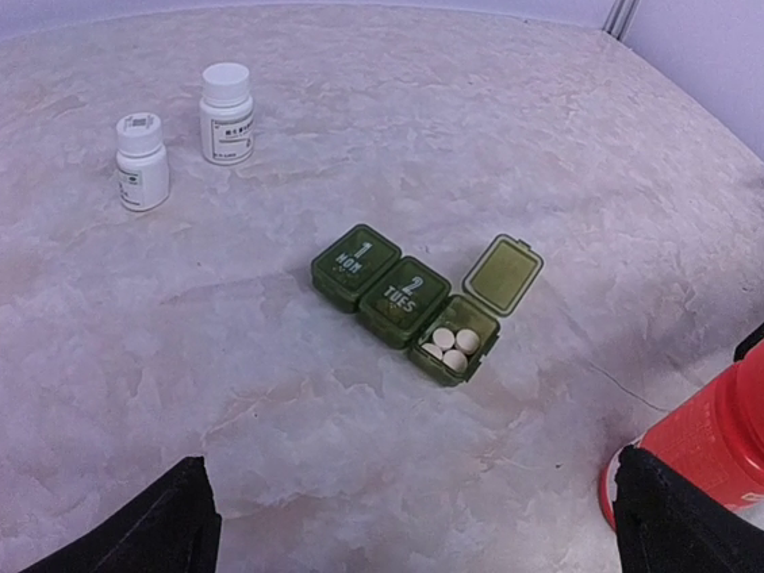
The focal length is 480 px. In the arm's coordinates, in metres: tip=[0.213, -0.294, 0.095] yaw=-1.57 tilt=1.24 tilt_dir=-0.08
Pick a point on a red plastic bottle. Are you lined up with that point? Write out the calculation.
Red plastic bottle: at (760, 427)
Where the gripper would land if lowered vertically: (358, 545)
Error right in the picture ≈ 0.108 m
Error up in the picture ≈ 0.008 m
Picture right, in the arm's axes = (cos(yaw), sin(yaw)) = (cos(-1.57), sin(-1.57)) = (0.001, -1.000)
Picture up, in the arm's axes = (-sin(yaw), cos(yaw)) = (1.000, 0.001)
Move = error right × picture right + error up × picture up = 0.108 × (0.001, -1.000) + 0.008 × (1.000, 0.001) = (0.008, -0.108) m
Target = tip + move = (0.213, -0.294) + (0.008, -0.108) = (0.221, -0.402) m
Length of the move = √(0.008² + (-0.108)²) = 0.108 m
Lined up (within 0.02 m)? 0.108 ≥ 0.02, so no
